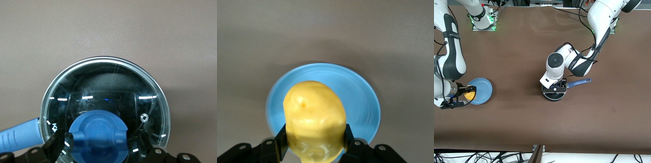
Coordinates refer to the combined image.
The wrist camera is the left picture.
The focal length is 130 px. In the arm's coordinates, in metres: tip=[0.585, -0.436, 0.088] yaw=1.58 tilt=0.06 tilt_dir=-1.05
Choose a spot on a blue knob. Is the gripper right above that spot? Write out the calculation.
Blue knob: pixel (98, 132)
Where the gripper would land: (101, 132)
Offset right in the image: about 0.001 m
Offset up in the image: about 0.018 m
Image right, in the arm's axes = (cos(yaw), sin(yaw)) = (cos(1.58), sin(1.58)) = (-0.009, 1.000)
Image up, in the arm's axes = (-sin(yaw), cos(yaw)) = (-1.000, -0.009)
Move = offset right * image right + offset up * image up = 0.001 * (-0.009, 1.000) + 0.018 * (-1.000, -0.009) = (-0.018, 0.001) m
New position = tip + move = (0.585, -0.436) + (-0.018, 0.001) = (0.567, -0.435) m
Distance to move = sqrt((-0.018)^2 + 0.001^2) = 0.018 m
Lined up (within 0.02 m)? 0.018 < 0.02, so yes
